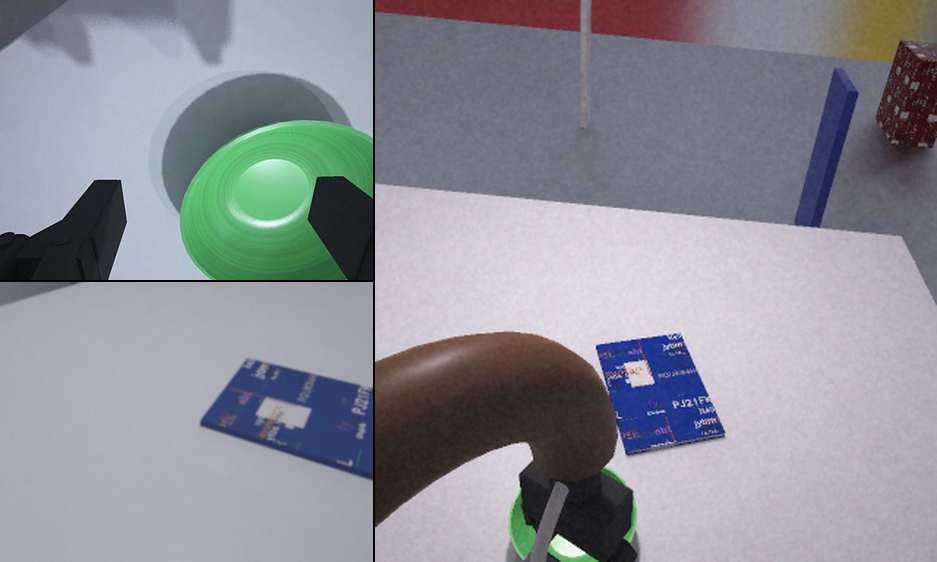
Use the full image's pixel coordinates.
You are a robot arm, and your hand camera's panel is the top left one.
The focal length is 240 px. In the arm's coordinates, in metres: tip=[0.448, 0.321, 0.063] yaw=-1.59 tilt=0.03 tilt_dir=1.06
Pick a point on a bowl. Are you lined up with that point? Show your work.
Bowl: at (269, 201)
Going straight down, the gripper lands at: (205, 119)
Error right in the image ≈ 0.060 m
Error up in the image ≈ -0.079 m
Image right, in the arm's axes = (cos(yaw), sin(yaw)) = (cos(-1.59), sin(-1.59)) = (-0.019, -1.000)
Image up, in the arm's axes = (-sin(yaw), cos(yaw)) = (1.000, -0.019)
Move = error right × image right + error up × image up = 0.060 × (-0.019, -1.000) + (-0.079) × (1.000, -0.019) = (-0.080, -0.058) m
Target = tip + move = (0.448, 0.321) + (-0.080, -0.058) = (0.368, 0.263) m
Distance to move = √((-0.080)² + (-0.058)²) = 0.099 m
Lined up (within 0.02 m)? 0.099 ≥ 0.02, so no
